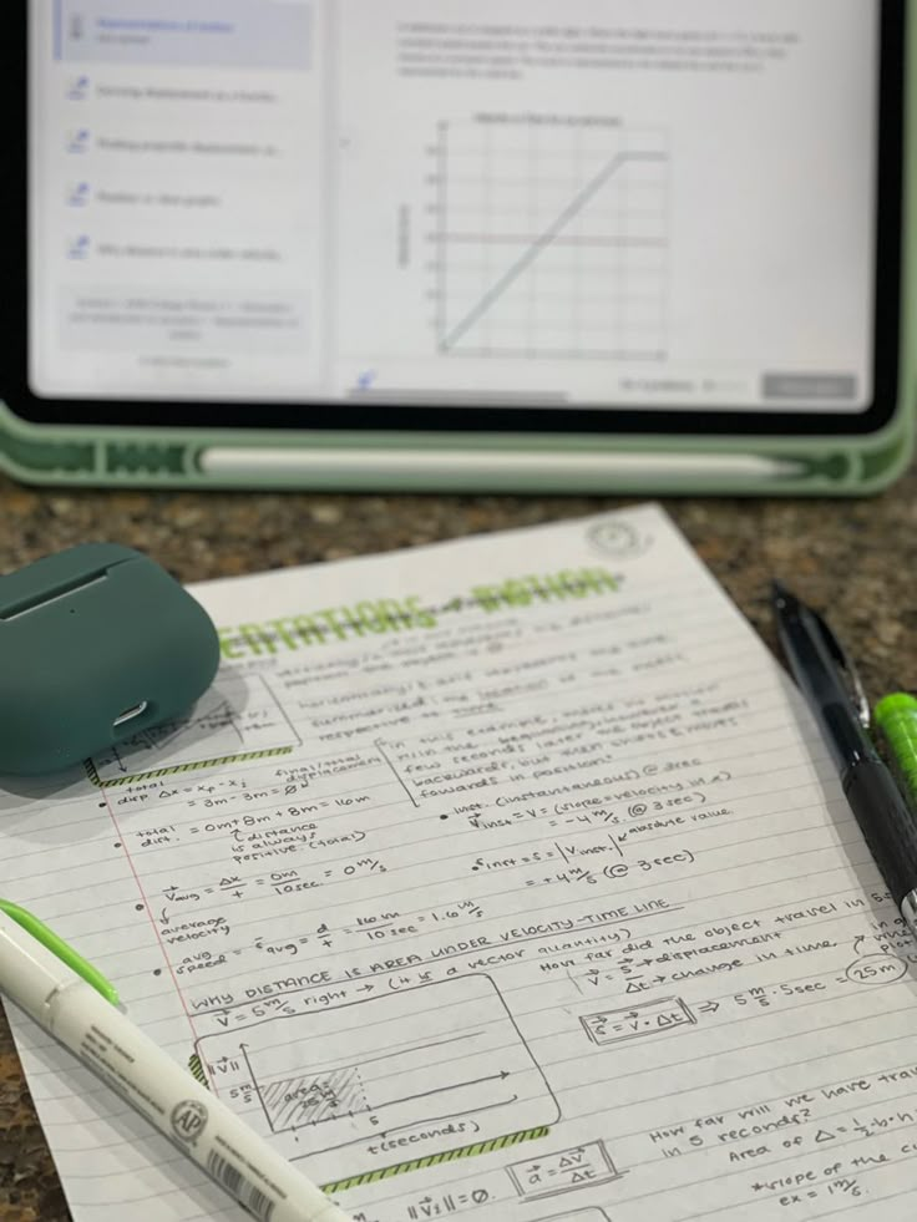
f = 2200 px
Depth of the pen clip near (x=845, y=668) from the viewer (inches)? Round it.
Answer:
roughly 19 in
